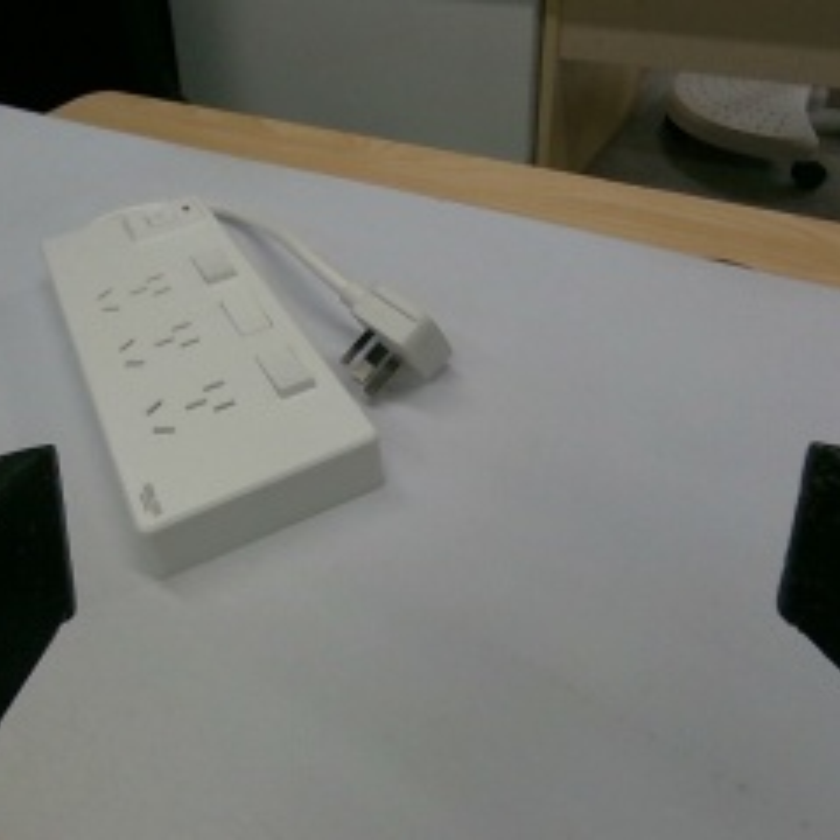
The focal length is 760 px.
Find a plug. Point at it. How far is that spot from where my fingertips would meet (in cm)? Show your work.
Where the fingertips would meet: pixel (415, 463), depth ≈ 11.2 cm
Plug: pixel (400, 341), depth ≈ 28.7 cm
Ahead = object depth - fingertip depth = 28.7 - 11.2 = 17.5 cm
Right of the fingertips ≈ 0.8 cm
Down from the fingertips ≈ -3.6 cm
Total distance = sqrt(ahead^2 + right^2 + down^2) = sqrt(17.5^2 + 0.8^2 + (-3.6)^2) = 17.9 cm
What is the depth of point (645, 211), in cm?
43.4
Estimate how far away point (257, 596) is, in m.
0.245
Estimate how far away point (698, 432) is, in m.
0.279
